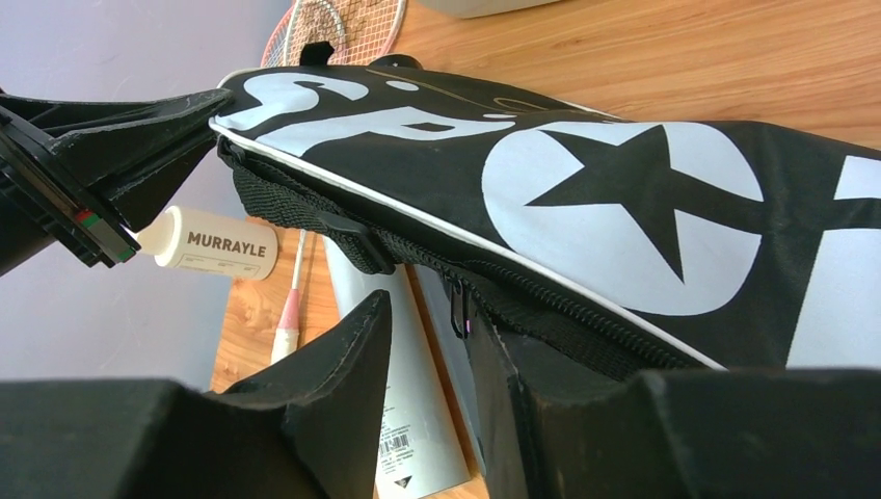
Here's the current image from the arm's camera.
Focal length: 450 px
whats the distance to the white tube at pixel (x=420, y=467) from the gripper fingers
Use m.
0.190 m
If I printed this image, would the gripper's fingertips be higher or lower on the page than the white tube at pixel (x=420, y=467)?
higher
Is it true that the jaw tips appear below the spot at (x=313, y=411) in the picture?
no
